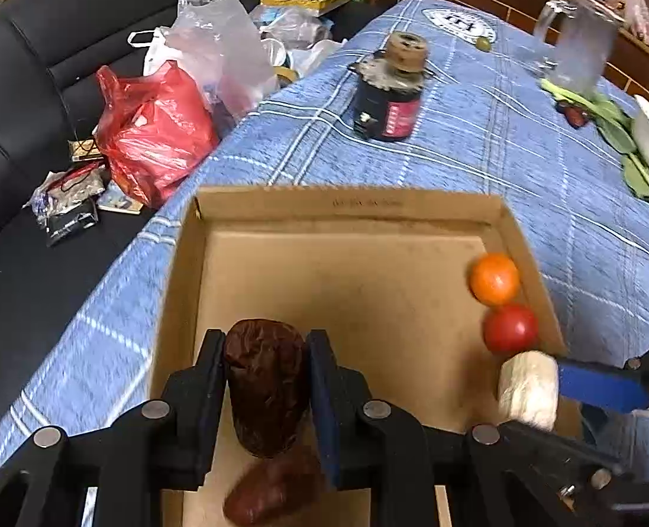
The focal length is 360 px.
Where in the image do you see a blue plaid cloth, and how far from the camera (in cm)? <490, 143>, 30.9 cm
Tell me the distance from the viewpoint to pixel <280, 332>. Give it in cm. 10.9 cm.
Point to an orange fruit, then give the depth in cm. <494, 279>, 20.0 cm
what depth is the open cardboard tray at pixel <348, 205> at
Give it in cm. 21.4 cm.
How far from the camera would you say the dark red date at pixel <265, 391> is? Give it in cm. 10.1 cm.
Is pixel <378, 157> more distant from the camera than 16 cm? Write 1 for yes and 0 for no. 1
